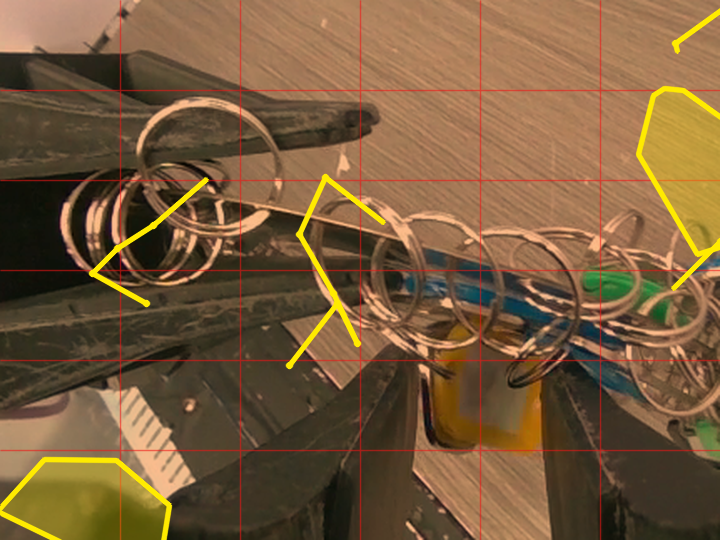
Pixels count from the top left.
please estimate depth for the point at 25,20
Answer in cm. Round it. 72 centimetres
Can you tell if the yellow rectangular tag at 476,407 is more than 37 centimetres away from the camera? no
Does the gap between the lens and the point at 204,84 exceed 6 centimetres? yes
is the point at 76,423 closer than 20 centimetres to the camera no
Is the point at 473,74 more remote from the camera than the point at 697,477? yes
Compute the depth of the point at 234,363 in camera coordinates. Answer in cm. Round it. 47 centimetres
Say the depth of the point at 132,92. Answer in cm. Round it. 17 centimetres
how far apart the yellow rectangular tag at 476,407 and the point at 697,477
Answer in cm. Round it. 7 centimetres
